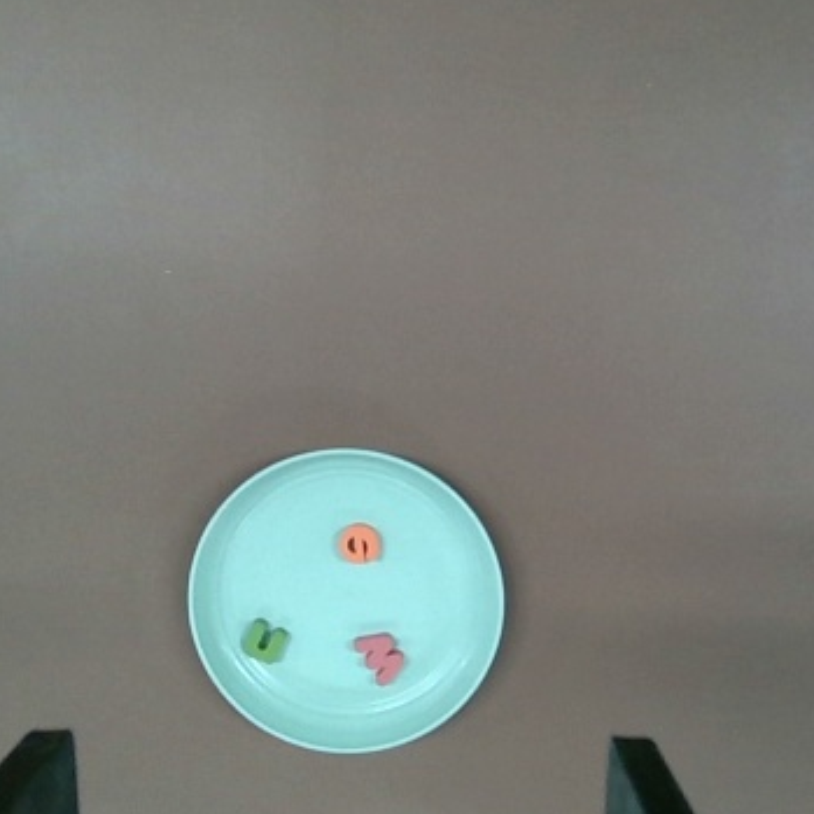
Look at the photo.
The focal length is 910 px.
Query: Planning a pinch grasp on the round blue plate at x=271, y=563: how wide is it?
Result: 19.7 cm
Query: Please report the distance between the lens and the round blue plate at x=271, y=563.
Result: 58.3 cm
